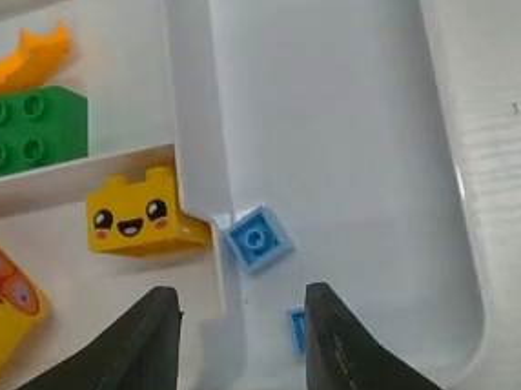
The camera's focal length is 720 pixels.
Prompt: After the wrist spins the camera 180 degrees about its viewing axis, where does the yellow face brick at (135, 219) appear, left or right?
(A) right
(B) left
Response: A

Prompt: Counting sideways only, which of the small blue brick at (259, 243) or the yellow face brick at (135, 219) sits farther from the left side of the frame?
(A) the yellow face brick
(B) the small blue brick
Response: B

